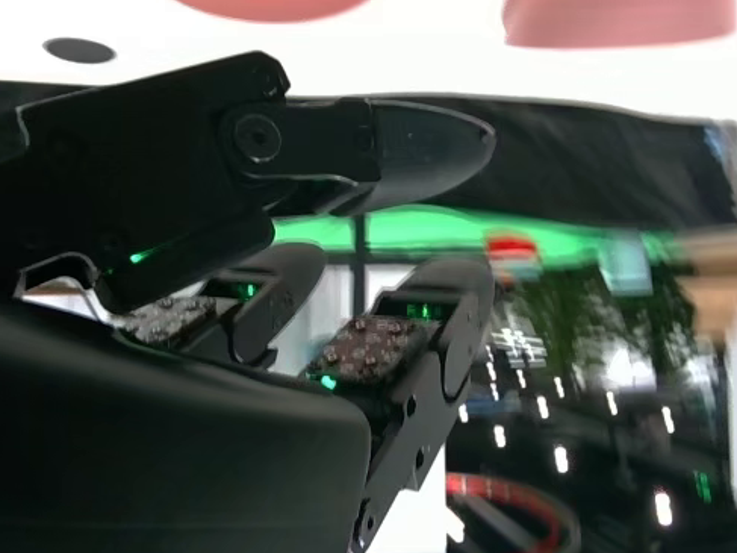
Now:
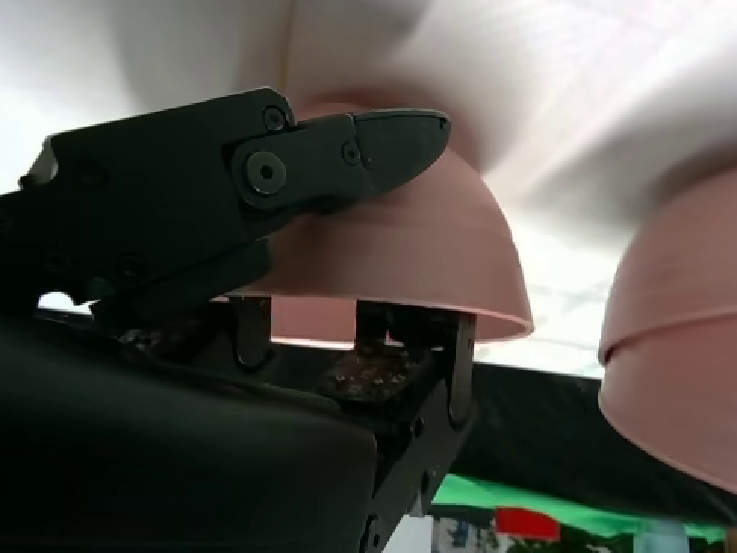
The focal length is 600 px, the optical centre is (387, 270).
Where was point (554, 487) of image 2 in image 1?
[530, 210]
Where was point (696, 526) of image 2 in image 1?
[651, 233]
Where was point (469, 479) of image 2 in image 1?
[458, 209]
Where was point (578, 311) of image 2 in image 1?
hidden
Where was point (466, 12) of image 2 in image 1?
out of view
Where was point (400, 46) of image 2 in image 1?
out of view
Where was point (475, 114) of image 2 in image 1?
out of view
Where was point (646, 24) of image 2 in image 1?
out of view
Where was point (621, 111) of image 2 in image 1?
out of view
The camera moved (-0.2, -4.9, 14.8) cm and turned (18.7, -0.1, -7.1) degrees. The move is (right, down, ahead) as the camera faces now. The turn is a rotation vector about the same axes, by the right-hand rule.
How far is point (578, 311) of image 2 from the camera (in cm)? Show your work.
In image 1: hidden, so can't triangulate
Depth ≈ 36.2 cm
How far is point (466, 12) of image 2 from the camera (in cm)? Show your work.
In image 1: out of view, so can't triangulate
Depth ≈ 14.5 cm
